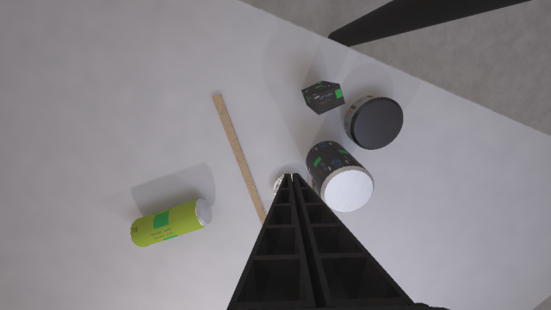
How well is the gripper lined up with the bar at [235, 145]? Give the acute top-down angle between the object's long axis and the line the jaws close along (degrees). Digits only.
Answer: 75
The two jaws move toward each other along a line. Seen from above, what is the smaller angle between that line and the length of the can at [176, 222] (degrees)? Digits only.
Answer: 18
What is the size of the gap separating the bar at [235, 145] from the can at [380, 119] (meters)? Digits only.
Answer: 0.18
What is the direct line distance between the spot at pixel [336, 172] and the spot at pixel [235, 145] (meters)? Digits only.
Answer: 0.18
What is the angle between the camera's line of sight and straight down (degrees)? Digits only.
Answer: 23
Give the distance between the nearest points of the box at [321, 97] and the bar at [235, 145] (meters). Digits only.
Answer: 0.12
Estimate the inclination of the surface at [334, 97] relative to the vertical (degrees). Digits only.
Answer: 90
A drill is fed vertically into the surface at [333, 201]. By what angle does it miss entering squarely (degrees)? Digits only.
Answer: 0
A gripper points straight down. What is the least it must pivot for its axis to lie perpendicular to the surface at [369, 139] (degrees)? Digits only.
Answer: 0
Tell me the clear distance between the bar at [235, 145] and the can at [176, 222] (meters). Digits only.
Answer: 0.08
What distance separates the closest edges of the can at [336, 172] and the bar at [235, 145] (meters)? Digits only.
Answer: 0.10
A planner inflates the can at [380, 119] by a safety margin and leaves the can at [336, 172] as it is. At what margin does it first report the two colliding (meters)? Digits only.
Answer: 0.02
